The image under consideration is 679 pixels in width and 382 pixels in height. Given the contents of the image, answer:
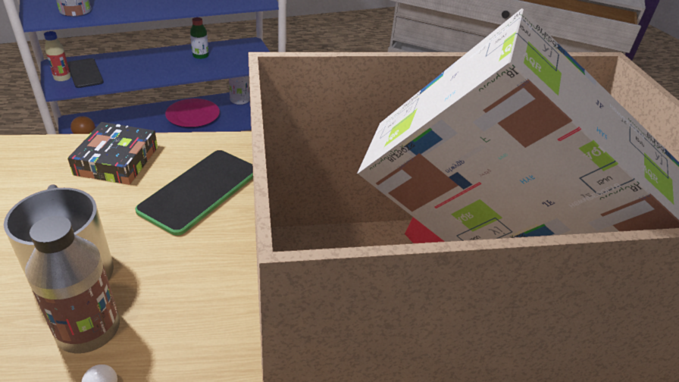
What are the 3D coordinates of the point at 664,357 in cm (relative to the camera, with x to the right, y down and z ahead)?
(27.1, 13.8, 44.9)

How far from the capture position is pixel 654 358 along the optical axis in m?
0.45

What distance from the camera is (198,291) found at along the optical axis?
1.831 feet

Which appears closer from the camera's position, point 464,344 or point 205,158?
point 464,344

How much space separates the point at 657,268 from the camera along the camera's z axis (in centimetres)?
36.4

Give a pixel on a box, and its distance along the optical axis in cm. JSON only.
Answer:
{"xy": [521, 148], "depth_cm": 36.5}

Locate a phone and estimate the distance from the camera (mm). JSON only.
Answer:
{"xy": [195, 192], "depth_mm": 662}

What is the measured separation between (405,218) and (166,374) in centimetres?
32.1

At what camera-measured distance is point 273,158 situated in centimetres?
57.0

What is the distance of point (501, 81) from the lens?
0.33 m

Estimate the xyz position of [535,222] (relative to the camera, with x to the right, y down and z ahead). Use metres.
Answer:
(0.149, 0.024, 0.411)

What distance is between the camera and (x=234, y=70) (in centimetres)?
161.9

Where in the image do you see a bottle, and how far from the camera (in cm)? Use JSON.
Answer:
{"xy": [71, 286], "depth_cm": 44.1}

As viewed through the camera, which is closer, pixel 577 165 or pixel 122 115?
pixel 577 165

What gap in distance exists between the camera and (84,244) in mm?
455

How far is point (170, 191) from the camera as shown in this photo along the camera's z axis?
0.66m

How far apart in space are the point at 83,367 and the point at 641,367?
484 millimetres

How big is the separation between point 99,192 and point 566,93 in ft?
1.79

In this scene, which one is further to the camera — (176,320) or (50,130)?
(50,130)

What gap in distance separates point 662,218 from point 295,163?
343mm
